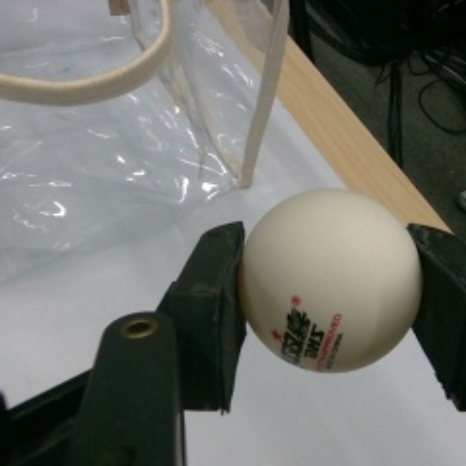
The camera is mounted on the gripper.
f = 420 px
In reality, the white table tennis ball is 36 mm wide.
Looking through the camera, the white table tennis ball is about 77 mm away.
